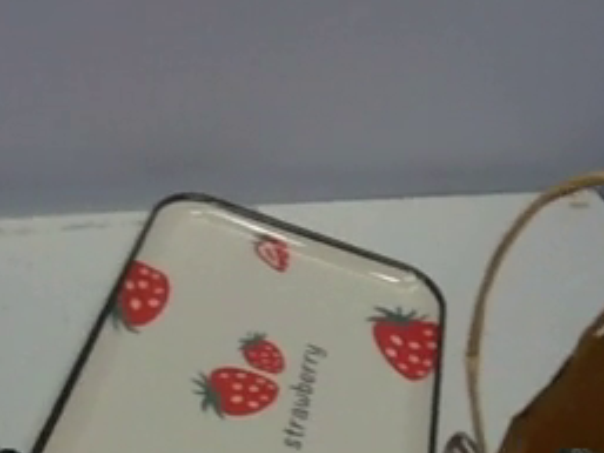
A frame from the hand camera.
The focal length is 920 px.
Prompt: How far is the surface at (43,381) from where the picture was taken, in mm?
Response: 632 millimetres

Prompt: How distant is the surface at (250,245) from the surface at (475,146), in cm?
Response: 29.6 centimetres

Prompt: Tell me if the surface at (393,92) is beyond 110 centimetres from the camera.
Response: no

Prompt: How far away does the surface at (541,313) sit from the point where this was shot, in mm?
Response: 856 millimetres

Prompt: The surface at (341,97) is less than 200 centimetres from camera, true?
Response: yes

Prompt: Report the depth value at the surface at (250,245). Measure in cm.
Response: 80.1 centimetres

